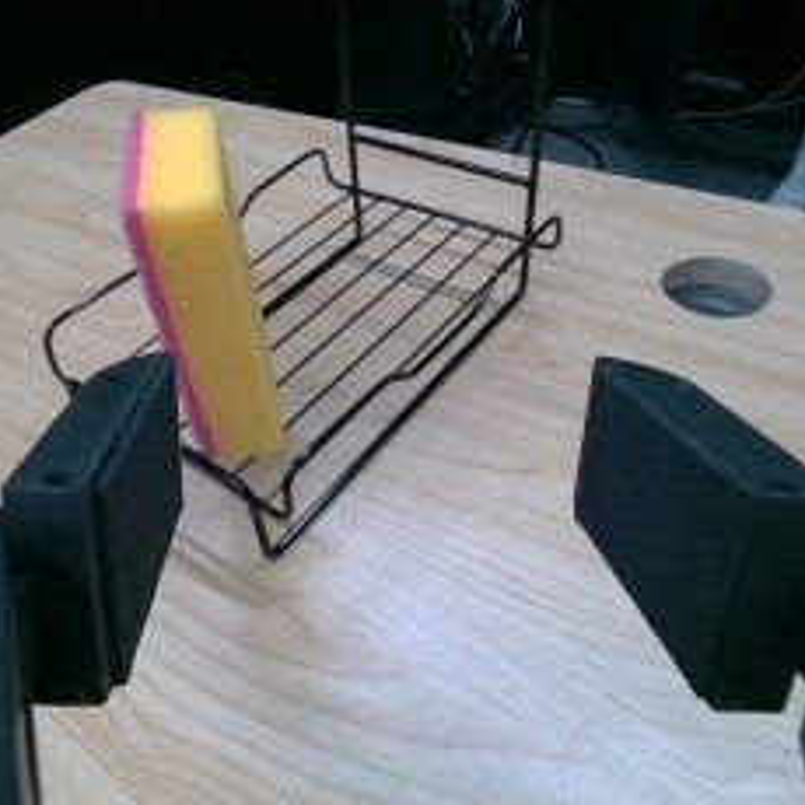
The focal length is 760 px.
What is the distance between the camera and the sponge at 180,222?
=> The depth is 21.4 centimeters.
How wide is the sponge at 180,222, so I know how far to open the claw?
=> About 3.3 centimeters across.
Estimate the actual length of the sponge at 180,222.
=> Best guess, 12.2 centimeters.
